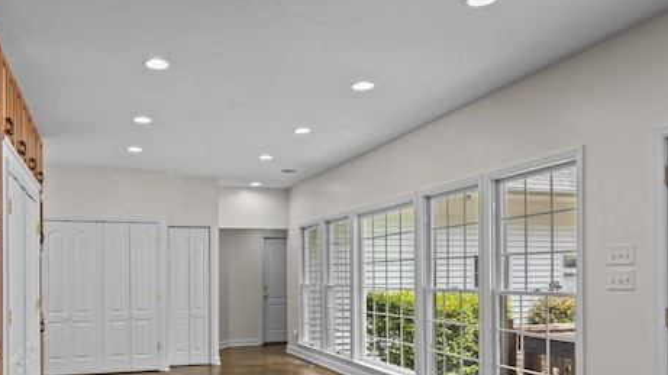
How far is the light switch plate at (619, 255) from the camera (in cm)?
332.4
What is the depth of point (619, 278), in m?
3.330
